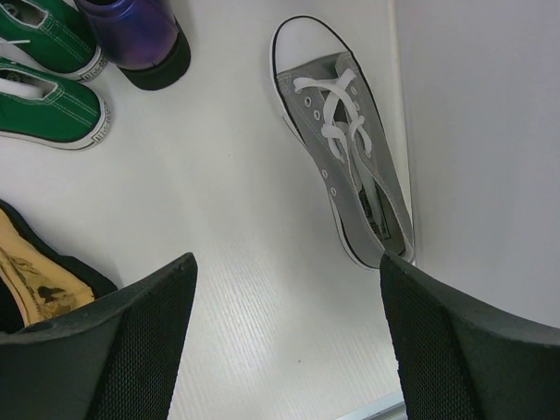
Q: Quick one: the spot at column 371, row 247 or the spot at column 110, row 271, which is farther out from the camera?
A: The spot at column 110, row 271.
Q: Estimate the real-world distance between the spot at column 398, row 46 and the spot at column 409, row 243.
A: 8.5 inches.
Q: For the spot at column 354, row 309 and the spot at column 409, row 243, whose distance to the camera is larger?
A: The spot at column 354, row 309.
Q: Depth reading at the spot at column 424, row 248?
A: 13.9 inches.
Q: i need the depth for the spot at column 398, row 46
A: 14.6 inches.
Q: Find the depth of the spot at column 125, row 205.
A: 14.4 inches.
